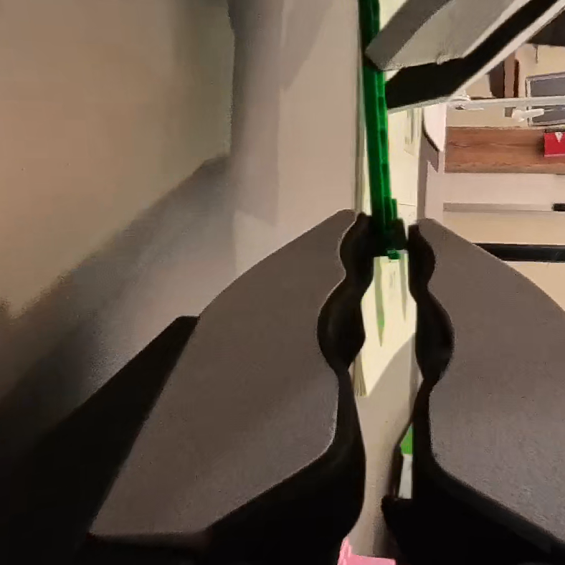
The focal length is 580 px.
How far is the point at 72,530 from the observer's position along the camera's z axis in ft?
0.228

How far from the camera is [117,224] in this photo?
0.114 m

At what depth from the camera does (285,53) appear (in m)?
0.183

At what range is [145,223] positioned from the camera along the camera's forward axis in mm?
122

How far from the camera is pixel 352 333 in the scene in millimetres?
106

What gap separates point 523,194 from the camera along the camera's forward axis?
355.7cm

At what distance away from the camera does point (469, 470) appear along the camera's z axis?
6.8 cm
